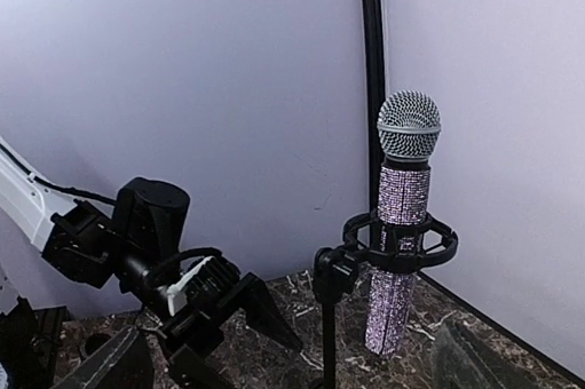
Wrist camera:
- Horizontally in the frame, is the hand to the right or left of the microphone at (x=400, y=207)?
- Left.
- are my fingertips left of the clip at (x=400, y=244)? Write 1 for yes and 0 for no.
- 1
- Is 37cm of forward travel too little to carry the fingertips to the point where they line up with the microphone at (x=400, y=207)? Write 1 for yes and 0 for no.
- 0
